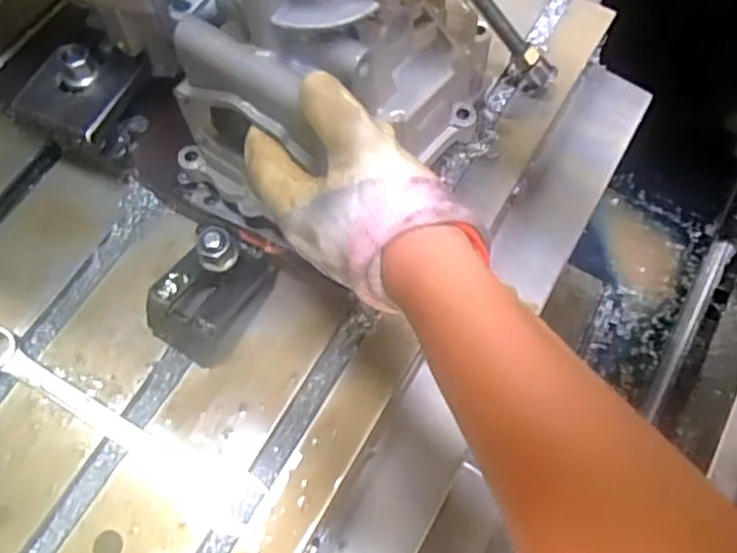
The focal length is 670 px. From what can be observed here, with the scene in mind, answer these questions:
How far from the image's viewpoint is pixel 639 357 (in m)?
1.00

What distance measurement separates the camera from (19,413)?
1.706 ft

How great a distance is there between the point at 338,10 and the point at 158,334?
0.30 m

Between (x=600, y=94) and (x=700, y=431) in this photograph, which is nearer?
(x=600, y=94)

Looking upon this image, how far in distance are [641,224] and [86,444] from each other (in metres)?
0.91

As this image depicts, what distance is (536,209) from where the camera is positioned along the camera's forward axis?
70.3cm

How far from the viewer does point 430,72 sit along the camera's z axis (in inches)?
19.14

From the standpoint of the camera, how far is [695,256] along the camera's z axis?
3.537ft

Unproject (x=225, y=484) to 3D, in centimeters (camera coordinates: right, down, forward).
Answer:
(-10.9, 15.9, 51.1)

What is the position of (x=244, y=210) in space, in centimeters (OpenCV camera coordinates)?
(-9.9, -5.3, 53.6)

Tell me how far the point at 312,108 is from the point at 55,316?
326mm

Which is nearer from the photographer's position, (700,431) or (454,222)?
(454,222)

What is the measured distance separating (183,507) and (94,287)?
7.78 inches

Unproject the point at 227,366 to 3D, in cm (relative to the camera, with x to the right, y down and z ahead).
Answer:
(-11.5, 7.3, 54.8)

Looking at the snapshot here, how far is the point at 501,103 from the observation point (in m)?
0.65

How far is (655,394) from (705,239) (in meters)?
0.36

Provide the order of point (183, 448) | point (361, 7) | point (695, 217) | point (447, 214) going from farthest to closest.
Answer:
point (695, 217), point (183, 448), point (361, 7), point (447, 214)

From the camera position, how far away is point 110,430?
522 millimetres

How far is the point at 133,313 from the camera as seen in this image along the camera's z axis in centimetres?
55.6

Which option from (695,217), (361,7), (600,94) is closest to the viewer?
(361,7)

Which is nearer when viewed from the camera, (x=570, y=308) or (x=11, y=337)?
(x=11, y=337)

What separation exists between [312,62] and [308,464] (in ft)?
0.99

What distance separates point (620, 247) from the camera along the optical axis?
3.560ft
